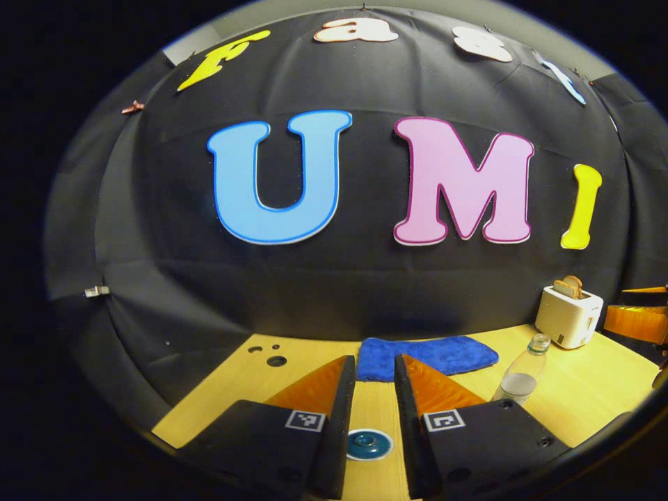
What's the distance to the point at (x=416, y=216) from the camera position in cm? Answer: approx. 42.8 centimetres
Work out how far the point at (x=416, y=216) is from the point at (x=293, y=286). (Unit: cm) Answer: approx. 33.4 centimetres
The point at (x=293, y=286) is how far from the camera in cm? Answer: approx. 53.3 centimetres
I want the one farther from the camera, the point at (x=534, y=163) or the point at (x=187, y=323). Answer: the point at (x=187, y=323)
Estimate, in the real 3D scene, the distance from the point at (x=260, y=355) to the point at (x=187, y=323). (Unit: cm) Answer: approx. 29.0 centimetres
